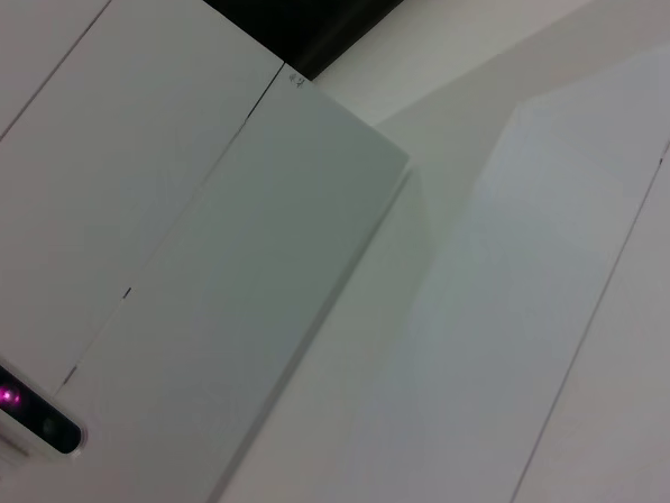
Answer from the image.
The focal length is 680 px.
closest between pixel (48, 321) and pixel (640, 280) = pixel (640, 280)
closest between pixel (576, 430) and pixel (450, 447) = pixel (576, 430)
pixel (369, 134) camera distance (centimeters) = 142.1
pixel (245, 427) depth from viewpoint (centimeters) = 125.8
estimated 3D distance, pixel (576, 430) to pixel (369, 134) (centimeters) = 92.6
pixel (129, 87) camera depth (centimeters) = 125.5
